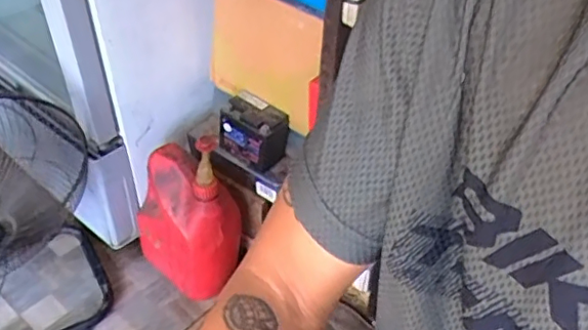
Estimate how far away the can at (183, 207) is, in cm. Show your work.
Edges: (172, 142), (205, 299)
Physical size ~ 31.2 cm
Size in pixels = sqrt((205 - 172)**2 + (299 - 142)**2) = 160 px
Focal length ~ 600 px
Distance from the camera = focal length * physical size / size in pixels = 600 * 31.2 / 160 = 117.0 cm
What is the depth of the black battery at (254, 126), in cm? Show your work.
Edges: (220, 111), (285, 154)
Physical size ~ 14.5 cm
Size in pixels = sqrt((285 - 220)**2 + (154 - 111)**2) = 78 px
Distance from the camera = focal length * physical size / size in pixels = 600 * 14.5 / 78 = 111.5 cm
